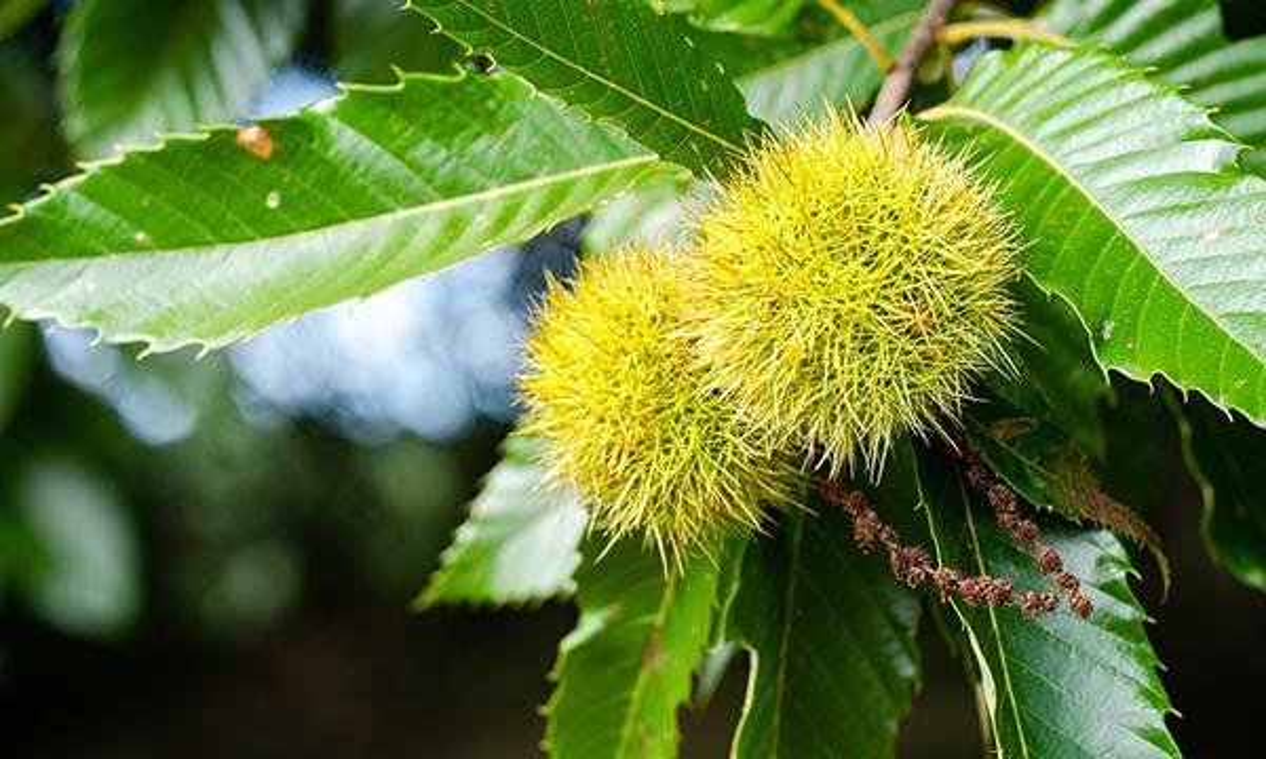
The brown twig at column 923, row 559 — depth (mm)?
363 millimetres
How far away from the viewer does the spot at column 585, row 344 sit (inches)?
14.9 inches
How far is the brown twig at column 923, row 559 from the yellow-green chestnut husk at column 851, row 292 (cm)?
5.4 centimetres
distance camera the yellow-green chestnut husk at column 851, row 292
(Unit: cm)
34.4 centimetres
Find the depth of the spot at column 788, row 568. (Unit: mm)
417 millimetres
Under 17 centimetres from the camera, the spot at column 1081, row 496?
nope
